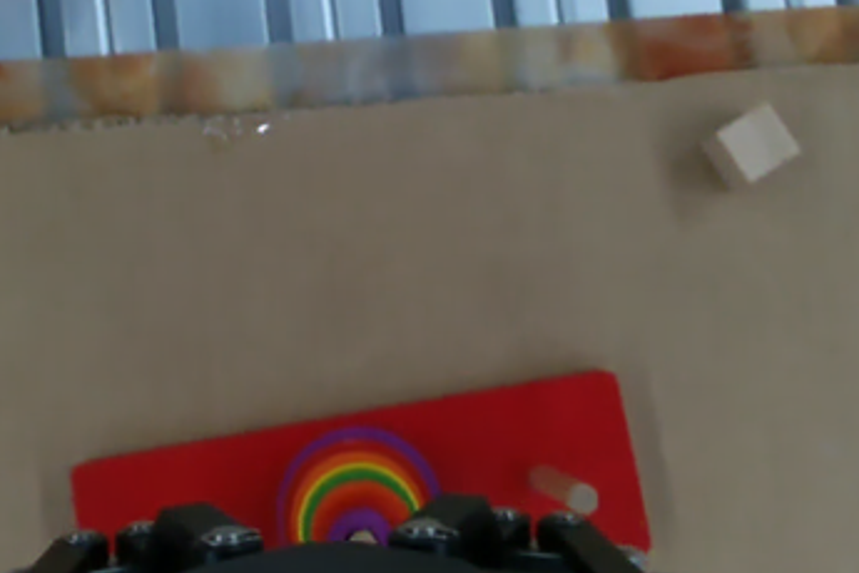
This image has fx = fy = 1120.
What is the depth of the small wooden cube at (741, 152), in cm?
35.0
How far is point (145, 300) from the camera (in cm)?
37.6
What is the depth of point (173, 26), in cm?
39.4
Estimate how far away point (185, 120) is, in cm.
38.5
